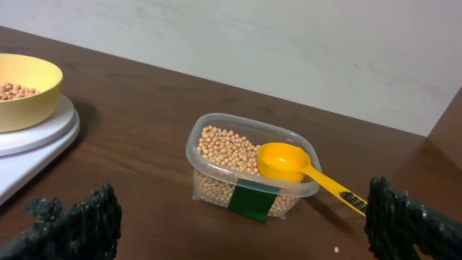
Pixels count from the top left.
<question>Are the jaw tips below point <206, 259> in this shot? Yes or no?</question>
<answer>no</answer>
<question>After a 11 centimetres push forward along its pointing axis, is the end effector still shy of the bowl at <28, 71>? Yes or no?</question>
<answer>yes</answer>
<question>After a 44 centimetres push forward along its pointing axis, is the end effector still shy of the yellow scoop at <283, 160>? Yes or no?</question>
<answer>no</answer>
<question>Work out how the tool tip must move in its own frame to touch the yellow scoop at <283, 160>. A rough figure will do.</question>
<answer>6 centimetres right; 11 centimetres down; 20 centimetres forward</answer>
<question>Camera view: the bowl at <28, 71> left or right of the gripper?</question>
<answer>left</answer>
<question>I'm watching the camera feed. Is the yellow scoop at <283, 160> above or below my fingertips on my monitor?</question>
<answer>above</answer>
